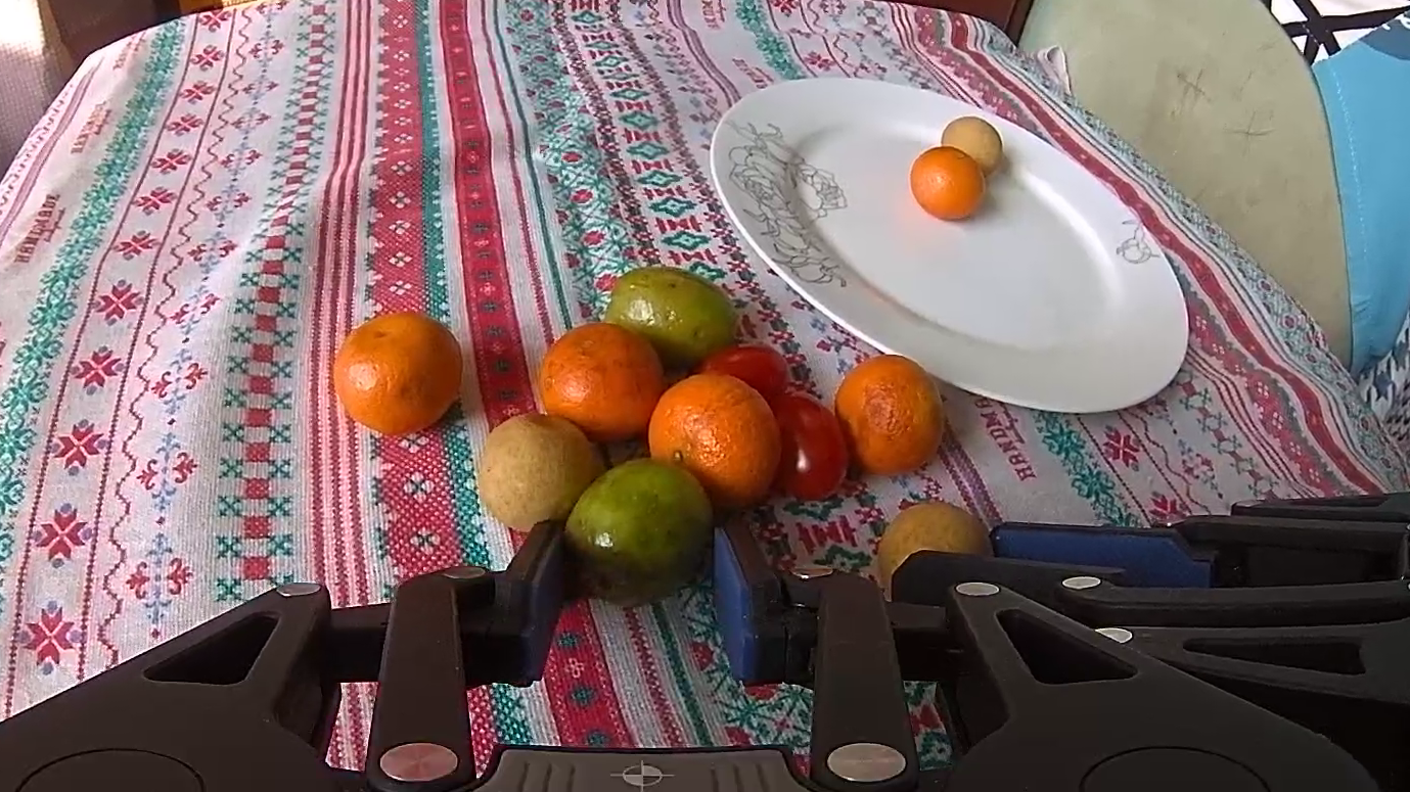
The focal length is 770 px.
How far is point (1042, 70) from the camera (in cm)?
44.6
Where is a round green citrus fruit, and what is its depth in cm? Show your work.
Pixel: (639, 527)
Edge pixels: (626, 461), (654, 599)
Size in the image = √((654 − 626)² + (599 − 461)²) = 141 px
Physical size ≈ 3.0 cm
Depth = focal length × physical size ÷ size in the image = 770 × 3.0 ÷ 141 = 16.4 cm
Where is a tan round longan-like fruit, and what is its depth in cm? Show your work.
Pixel: (539, 471)
Edge pixels: (493, 517), (571, 423)
Size in the image = √((571 − 493)² + (517 − 423)²) = 122 px
Physical size ≈ 2.8 cm
Depth = focal length × physical size ÷ size in the image = 770 × 2.8 ÷ 122 = 17.7 cm
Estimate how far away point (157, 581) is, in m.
0.146
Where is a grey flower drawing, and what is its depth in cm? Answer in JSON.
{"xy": [1136, 247], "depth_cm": 28.3}
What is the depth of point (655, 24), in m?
0.379
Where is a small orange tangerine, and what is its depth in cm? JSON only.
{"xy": [948, 183], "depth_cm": 27.3}
